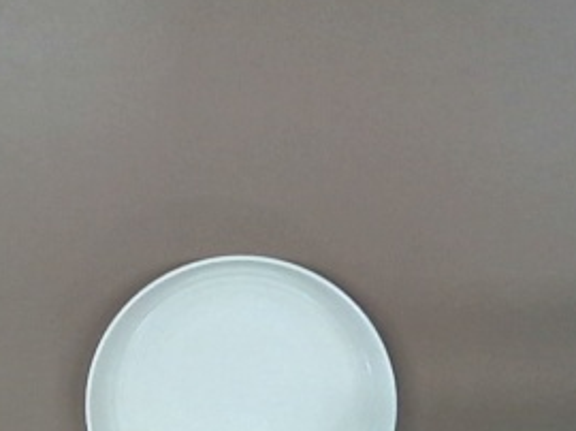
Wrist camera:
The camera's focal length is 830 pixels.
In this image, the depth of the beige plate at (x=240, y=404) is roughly 53.9 cm.
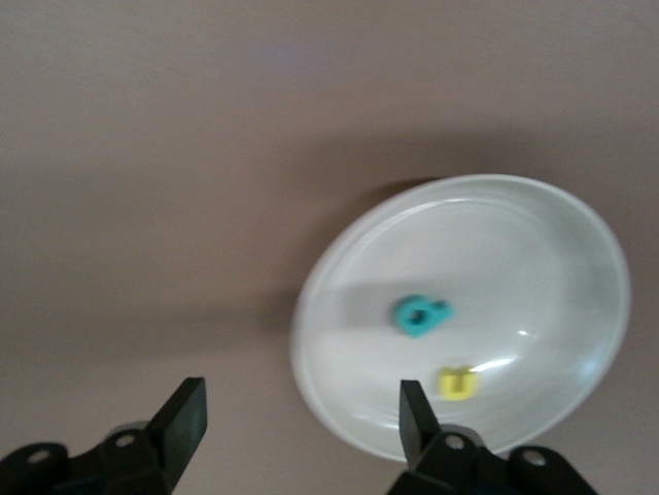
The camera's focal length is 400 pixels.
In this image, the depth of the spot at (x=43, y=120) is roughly 20.2 cm.
